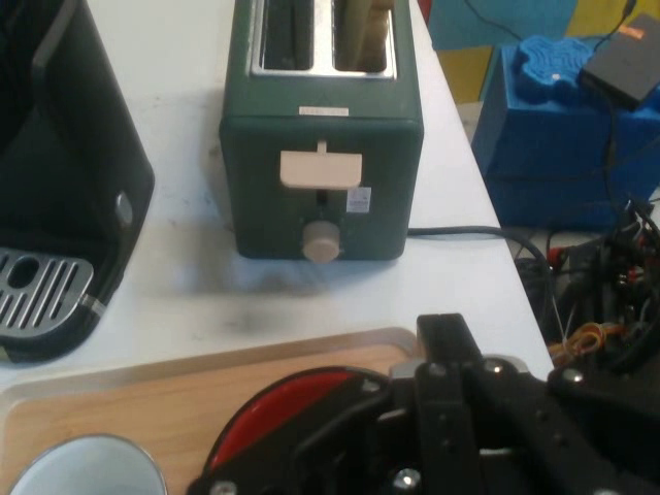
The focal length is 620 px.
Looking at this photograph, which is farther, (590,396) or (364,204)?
(364,204)

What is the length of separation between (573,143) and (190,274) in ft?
2.506

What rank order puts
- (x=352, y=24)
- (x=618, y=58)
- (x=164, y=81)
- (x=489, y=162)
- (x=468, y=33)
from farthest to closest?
(x=468, y=33) → (x=489, y=162) → (x=618, y=58) → (x=164, y=81) → (x=352, y=24)

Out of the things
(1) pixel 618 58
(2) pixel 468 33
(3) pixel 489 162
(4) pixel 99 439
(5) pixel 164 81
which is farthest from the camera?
(2) pixel 468 33

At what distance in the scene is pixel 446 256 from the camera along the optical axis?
52.0 cm

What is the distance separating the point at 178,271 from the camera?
1.660 ft

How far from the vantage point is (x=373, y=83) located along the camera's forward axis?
1.318 feet

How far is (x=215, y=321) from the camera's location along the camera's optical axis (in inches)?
18.88

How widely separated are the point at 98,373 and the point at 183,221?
0.152 m

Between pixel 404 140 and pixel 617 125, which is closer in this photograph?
pixel 404 140

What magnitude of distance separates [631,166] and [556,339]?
41.5cm

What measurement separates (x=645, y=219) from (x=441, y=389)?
2.341 ft

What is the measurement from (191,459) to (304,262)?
0.175 m

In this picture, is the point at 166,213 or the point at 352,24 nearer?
the point at 352,24

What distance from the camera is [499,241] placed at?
1.743 feet

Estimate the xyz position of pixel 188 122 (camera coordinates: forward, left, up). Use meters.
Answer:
(0.607, 0.138, 0.121)

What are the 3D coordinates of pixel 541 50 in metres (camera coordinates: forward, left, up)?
(1.010, -0.339, 0.316)

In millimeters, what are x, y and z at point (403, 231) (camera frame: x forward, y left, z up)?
(478, -56, 12)

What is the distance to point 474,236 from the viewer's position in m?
0.533

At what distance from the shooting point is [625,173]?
1.076 metres

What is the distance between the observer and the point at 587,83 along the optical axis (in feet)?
3.148

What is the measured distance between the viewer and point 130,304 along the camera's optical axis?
48.7 cm

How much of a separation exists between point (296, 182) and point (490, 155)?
2.578 ft
